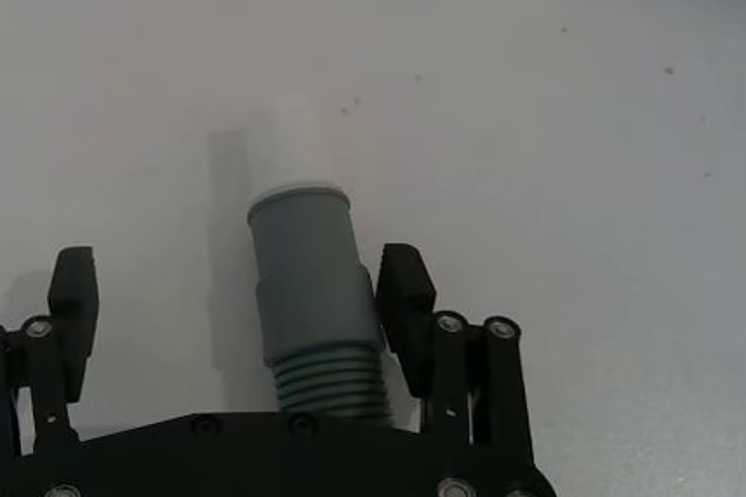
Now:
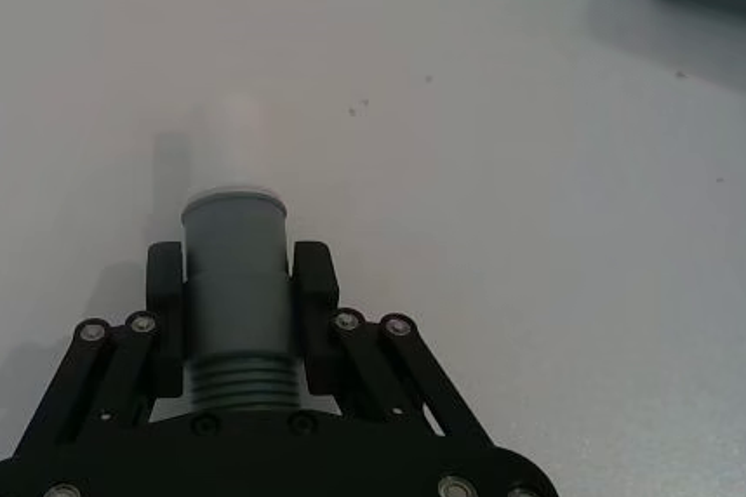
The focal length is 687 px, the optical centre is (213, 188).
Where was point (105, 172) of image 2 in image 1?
[108, 172]
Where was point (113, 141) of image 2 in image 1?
[116, 141]
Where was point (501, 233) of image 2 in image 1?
[509, 229]
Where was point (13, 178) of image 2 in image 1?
[15, 179]
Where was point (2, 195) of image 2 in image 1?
[5, 196]
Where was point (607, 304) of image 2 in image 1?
[618, 300]
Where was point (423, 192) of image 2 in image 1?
[429, 187]
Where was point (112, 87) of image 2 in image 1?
[114, 87]
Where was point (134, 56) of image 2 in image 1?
[136, 55]
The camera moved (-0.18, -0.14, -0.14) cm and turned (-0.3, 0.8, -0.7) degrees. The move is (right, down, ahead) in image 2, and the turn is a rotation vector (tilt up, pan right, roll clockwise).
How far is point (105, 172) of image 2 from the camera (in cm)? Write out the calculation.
Same point in image 1: (108, 172)
Lens distortion: small
Without the rotation = (108, 172) rotated by (0.3, -0.8, 0.7) degrees = (98, 167)
Shift in x = 98 − 105 = -7 px, too small to triangulate
Estimated depth ≈ 19.7 cm
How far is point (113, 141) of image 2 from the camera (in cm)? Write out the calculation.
Same point in image 1: (116, 141)
Lens distortion: small
Without the rotation = (116, 141) rotated by (0.3, -0.8, 0.7) degrees = (107, 136)
Shift in x = 107 − 113 = -6 px, too small to triangulate
Estimated depth ≈ 20.2 cm
